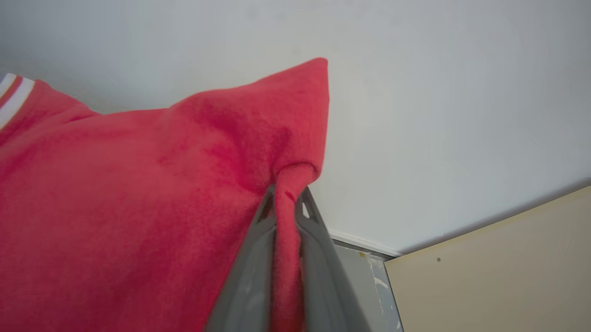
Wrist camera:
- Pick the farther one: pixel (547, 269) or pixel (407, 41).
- pixel (547, 269)
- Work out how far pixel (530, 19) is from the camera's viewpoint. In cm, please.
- about 24.8 cm
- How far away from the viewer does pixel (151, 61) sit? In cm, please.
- about 28.3 cm
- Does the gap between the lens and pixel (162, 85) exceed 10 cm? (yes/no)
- yes
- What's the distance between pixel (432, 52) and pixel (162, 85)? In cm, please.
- about 35.9 cm
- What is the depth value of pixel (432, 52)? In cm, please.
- about 27.9 cm
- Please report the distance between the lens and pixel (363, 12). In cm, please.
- about 26.9 cm
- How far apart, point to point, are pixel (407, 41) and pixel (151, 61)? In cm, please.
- about 32.7 cm
